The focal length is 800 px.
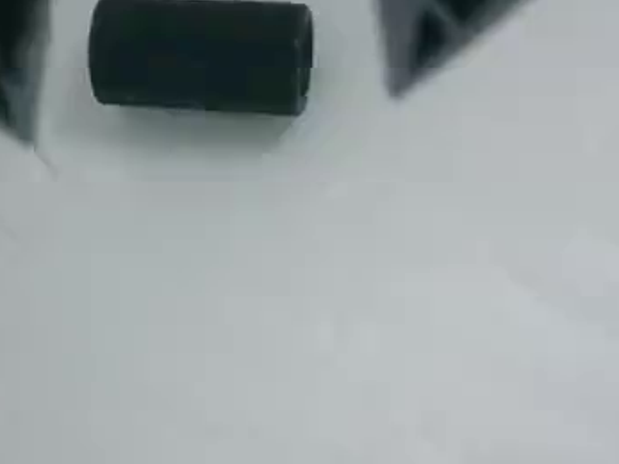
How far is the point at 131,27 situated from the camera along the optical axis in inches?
8.15

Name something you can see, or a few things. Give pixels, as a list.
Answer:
- short black sleeve (200, 54)

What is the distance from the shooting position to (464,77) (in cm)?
24.5

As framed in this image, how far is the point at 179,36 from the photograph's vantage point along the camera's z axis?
20.8 cm

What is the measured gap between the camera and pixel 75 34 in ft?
0.769

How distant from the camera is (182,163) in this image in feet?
0.796

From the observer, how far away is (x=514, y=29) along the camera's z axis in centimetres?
24.4
